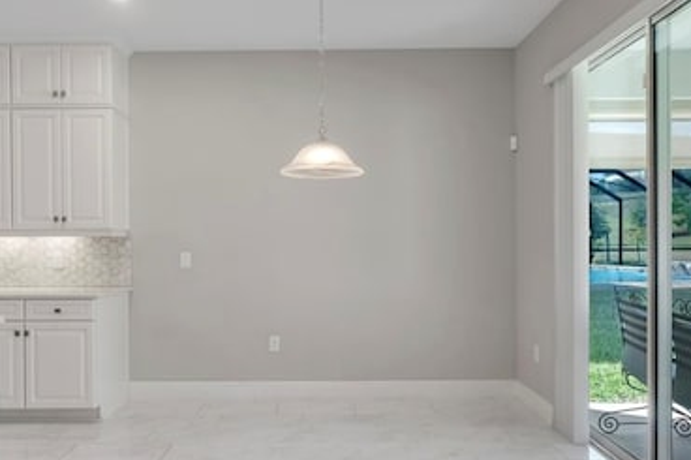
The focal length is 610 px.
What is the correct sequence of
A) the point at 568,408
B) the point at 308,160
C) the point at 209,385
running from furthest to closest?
the point at 209,385 → the point at 568,408 → the point at 308,160

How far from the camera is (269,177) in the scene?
15.9 feet

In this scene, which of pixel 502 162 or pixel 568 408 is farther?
pixel 502 162

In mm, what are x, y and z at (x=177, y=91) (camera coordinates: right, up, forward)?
(-1328, 1091, 4839)

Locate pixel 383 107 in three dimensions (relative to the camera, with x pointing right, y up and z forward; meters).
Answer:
(0.30, 0.96, 4.89)

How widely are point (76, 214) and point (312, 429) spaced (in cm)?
230

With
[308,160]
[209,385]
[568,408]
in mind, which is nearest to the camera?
[308,160]

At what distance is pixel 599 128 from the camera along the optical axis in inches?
149

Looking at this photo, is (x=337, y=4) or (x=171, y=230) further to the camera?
(x=171, y=230)

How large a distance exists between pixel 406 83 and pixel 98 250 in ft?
9.02

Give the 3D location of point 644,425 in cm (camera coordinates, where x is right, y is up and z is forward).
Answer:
(163, -107, 337)

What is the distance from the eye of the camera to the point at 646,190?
3076mm

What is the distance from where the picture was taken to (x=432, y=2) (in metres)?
3.93

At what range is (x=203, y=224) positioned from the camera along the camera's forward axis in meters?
4.81

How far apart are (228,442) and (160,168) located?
87.2 inches

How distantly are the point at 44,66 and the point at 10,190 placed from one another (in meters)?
0.94

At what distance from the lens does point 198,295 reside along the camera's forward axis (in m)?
4.80

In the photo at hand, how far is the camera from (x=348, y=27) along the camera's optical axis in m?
4.34

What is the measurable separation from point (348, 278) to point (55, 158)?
2358mm

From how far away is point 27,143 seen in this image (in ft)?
14.6

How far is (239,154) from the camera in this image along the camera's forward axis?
4834 mm

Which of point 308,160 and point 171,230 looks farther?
point 171,230

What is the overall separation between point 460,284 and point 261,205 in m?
1.69
